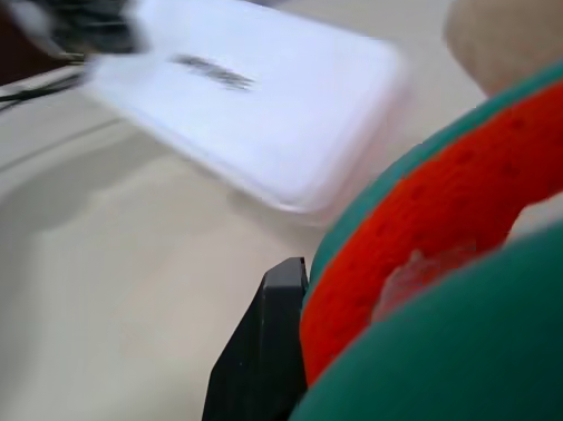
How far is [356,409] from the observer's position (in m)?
0.06

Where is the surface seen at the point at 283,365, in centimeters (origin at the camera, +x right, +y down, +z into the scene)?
(0.0, 2.6, 7.2)

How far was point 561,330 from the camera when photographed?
0.06m

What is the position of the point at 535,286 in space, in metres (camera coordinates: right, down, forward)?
(0.040, 0.012, 0.066)

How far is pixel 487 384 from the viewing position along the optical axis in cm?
6.0

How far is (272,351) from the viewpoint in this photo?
7.1cm

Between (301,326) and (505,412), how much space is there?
0.105 ft

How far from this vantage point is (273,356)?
72mm

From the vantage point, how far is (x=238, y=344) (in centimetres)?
7.3

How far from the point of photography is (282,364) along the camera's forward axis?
7.2 cm

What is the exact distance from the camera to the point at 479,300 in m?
0.07

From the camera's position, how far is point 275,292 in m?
0.08

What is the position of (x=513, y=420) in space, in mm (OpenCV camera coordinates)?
(31, 29, 57)
